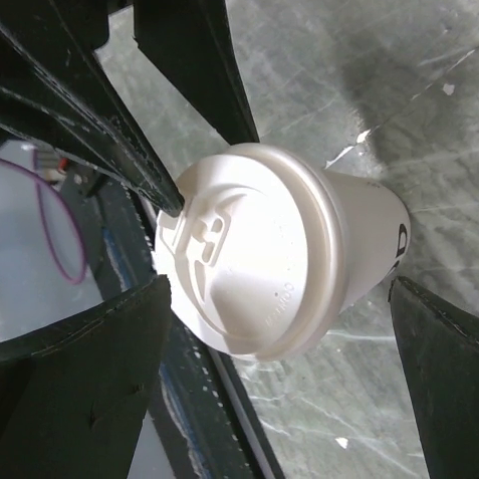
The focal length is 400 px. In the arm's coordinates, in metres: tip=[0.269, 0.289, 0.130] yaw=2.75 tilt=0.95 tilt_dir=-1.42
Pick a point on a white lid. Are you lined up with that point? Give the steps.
White lid: pixel (252, 290)
Spot straight below the gripper: (280, 284)
Error right in the image ≈ -0.007 m
Error up in the image ≈ -0.002 m
Image right, in the arm's axes = (cos(yaw), sin(yaw)) = (cos(2.75), sin(2.75)) = (-0.924, 0.382)
Image up, in the arm's axes = (-sin(yaw), cos(yaw)) = (-0.382, -0.924)
Move = error right × image right + error up × image up = -0.007 × (-0.924, 0.382) + (-0.002) × (-0.382, -0.924) = (0.007, -0.001) m
Goal = tip + move = (0.269, 0.289) + (0.007, -0.001) = (0.276, 0.288) m
Length of the move = √(0.007² + (-0.001)²) = 0.007 m
Lined up (within 0.02 m)? 0.007 < 0.02, so yes
